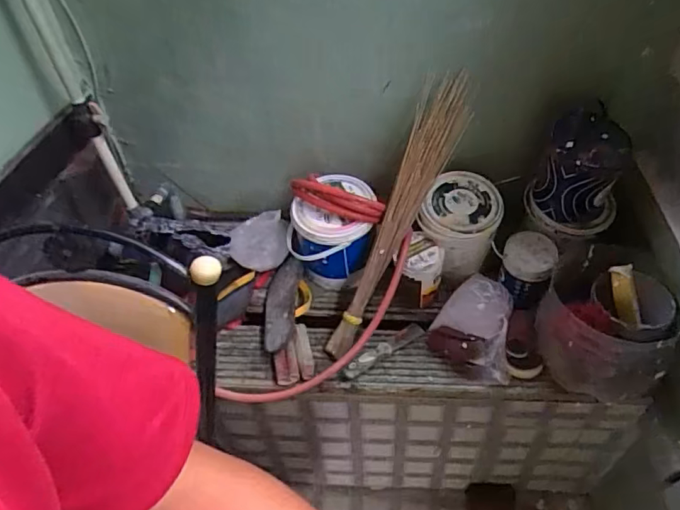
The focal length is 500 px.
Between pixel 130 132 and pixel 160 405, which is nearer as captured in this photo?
pixel 160 405

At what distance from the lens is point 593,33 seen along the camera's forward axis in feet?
3.204

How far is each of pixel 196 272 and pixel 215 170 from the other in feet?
1.736

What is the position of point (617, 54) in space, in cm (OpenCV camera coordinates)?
(59.3, -42.8, 97.5)

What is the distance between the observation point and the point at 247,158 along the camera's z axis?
1178 mm

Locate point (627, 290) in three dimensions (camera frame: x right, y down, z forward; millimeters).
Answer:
(521, 65, 861)

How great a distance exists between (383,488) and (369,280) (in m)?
0.624

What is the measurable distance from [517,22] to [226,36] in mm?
610

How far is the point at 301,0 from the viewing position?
34.56 inches

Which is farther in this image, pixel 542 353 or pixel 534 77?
pixel 534 77

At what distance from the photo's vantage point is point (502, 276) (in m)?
1.020

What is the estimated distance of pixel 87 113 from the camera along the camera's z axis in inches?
37.55

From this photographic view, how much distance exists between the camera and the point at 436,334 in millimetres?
1008

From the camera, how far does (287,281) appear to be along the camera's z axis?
1.103 m

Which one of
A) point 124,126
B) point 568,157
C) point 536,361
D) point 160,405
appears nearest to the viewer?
point 160,405

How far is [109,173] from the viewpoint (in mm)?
1055

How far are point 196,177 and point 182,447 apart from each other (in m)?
0.955

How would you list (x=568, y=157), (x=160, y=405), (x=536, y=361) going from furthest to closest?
(x=536, y=361) → (x=568, y=157) → (x=160, y=405)

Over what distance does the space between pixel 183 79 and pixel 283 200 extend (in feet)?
1.102

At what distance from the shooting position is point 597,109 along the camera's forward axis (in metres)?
0.888

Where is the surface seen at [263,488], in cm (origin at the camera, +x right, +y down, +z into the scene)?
(-5.1, 16.1, 37.4)

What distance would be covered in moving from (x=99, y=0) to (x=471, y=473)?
1293mm

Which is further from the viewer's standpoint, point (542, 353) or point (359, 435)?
point (359, 435)
